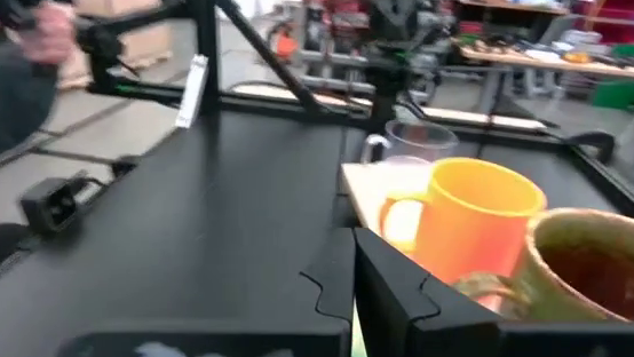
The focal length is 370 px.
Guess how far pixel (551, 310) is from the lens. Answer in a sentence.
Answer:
It's 6.4 inches away.
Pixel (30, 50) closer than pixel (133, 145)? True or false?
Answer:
true
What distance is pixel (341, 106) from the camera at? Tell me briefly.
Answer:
Somewhere near 31.9 inches.
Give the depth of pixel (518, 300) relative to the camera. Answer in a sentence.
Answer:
Pixel (518, 300) sits about 7.1 inches away.
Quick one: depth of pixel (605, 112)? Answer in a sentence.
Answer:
The camera is 156.9 inches from pixel (605, 112).
